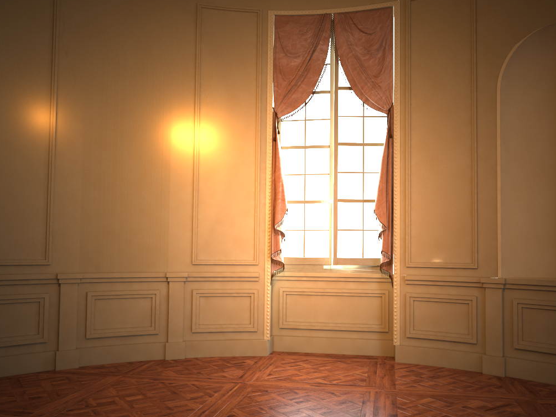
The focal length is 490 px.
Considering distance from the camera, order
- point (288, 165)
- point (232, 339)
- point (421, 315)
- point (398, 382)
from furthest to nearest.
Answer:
1. point (288, 165)
2. point (232, 339)
3. point (421, 315)
4. point (398, 382)

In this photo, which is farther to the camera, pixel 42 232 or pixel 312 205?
pixel 312 205

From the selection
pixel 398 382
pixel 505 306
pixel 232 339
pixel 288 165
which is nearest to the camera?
pixel 398 382

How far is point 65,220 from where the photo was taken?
4.76m

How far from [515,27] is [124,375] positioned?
4.77 meters

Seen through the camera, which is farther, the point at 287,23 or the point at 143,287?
the point at 287,23

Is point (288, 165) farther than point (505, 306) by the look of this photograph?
Yes

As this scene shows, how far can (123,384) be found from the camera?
13.4 feet

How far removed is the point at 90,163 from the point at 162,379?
220 centimetres

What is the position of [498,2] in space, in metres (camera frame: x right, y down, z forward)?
(2.09, -1.96, 4.66)

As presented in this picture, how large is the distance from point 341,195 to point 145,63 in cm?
247

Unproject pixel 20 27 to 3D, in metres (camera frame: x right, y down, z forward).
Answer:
(-2.33, -1.63, 4.65)

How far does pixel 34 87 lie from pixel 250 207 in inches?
91.4

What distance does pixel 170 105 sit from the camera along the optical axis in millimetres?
5277

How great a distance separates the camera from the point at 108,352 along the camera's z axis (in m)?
4.82

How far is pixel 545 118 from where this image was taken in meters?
4.65

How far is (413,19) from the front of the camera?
5.13 m

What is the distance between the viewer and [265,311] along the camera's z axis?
206 inches

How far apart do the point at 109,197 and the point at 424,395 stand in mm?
3455

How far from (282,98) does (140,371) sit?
3.14 meters

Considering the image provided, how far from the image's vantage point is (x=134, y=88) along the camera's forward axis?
5170 millimetres

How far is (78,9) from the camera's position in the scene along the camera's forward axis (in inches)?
196

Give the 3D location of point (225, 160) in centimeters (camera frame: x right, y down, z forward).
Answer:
(-56, -51, 536)
